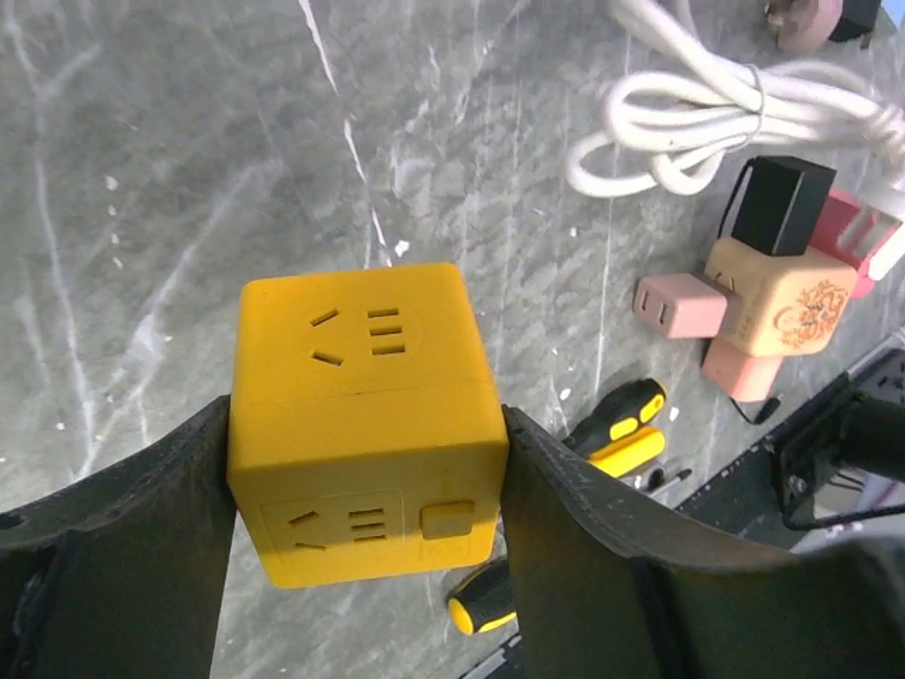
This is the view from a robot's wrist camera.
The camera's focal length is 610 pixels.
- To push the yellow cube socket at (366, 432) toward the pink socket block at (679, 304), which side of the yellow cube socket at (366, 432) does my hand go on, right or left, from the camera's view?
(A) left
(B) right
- A
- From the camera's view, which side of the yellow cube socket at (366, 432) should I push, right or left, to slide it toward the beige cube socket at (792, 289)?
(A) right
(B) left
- B
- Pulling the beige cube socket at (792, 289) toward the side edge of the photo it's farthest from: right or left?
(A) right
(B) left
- B
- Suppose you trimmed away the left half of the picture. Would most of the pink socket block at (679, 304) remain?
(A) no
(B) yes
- B
